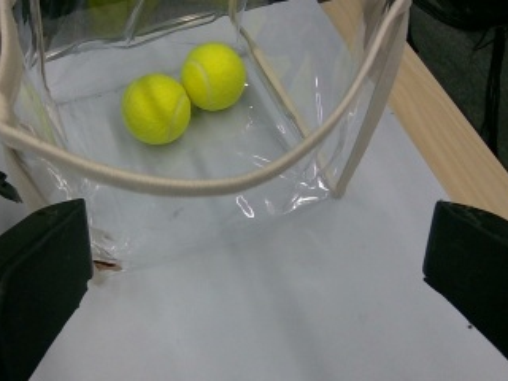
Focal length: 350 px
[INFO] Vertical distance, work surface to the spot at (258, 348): 0.000 meters.
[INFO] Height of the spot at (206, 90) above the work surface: 0.044 meters.
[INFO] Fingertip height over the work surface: 0.211 meters.
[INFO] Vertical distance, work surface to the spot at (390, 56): 0.173 meters.
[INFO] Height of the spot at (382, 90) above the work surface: 0.145 meters.
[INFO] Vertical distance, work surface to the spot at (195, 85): 0.045 meters.
